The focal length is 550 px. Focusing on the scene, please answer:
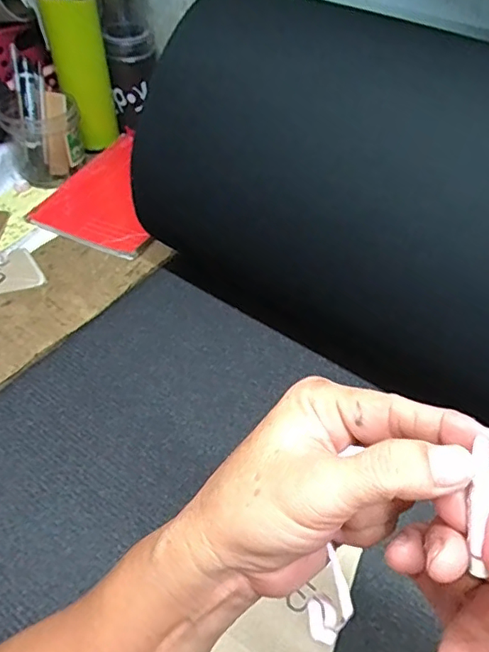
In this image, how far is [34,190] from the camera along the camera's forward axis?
0.688 meters

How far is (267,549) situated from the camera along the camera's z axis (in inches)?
7.55

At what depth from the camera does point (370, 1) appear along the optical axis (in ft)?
1.681

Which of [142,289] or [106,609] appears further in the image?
[142,289]

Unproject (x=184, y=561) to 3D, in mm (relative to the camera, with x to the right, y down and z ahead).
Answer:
(-22, 88, 206)

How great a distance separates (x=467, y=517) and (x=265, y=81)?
1.207 ft

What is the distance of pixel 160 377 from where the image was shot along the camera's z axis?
1.610 feet

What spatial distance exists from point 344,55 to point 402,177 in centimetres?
13.1

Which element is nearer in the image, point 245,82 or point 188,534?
point 188,534

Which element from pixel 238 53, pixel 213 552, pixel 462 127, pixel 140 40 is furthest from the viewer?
pixel 140 40

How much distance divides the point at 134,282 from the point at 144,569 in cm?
39.8

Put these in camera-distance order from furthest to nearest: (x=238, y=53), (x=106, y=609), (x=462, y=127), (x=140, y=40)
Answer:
(x=140, y=40), (x=462, y=127), (x=238, y=53), (x=106, y=609)

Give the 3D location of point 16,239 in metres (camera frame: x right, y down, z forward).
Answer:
(-0.258, -0.098, 0.628)

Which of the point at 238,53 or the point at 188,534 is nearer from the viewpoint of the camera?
the point at 188,534

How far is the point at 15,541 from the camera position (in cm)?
39.6

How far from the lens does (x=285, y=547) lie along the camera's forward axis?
0.190 metres

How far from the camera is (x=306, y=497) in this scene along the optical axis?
18.4 cm

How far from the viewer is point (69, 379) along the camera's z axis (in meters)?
0.492

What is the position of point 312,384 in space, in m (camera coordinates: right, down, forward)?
(0.028, 0.024, 0.222)

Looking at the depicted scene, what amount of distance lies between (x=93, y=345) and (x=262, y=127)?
0.827ft

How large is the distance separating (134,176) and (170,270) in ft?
0.420

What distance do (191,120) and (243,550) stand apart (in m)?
0.362

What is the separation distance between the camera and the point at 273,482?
19.0cm
